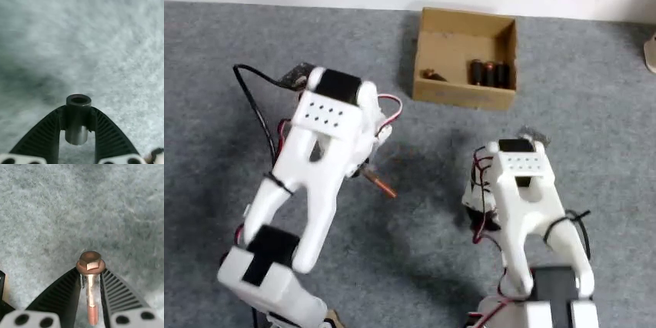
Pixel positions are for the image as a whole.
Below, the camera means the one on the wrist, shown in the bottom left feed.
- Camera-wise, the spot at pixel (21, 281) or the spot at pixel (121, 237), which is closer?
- the spot at pixel (121, 237)
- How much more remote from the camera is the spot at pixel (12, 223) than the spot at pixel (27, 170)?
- 1.1 inches
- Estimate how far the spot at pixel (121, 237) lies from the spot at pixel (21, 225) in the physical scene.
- 5.3 inches
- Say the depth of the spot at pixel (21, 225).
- 8.4 inches
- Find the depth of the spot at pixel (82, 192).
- 7.5 inches
